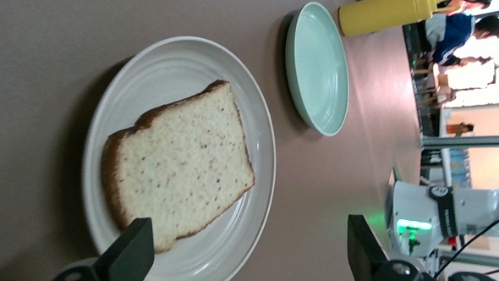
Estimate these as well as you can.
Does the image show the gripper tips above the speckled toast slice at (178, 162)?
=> No.
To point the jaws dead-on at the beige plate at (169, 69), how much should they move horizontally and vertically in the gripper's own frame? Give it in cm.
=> 7.3 centimeters left, 7.6 centimeters up.
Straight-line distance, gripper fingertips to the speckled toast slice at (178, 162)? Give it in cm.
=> About 10.2 centimeters.
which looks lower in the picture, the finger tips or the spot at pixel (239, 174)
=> The finger tips.
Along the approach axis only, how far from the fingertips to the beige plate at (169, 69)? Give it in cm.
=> About 10.4 centimeters.
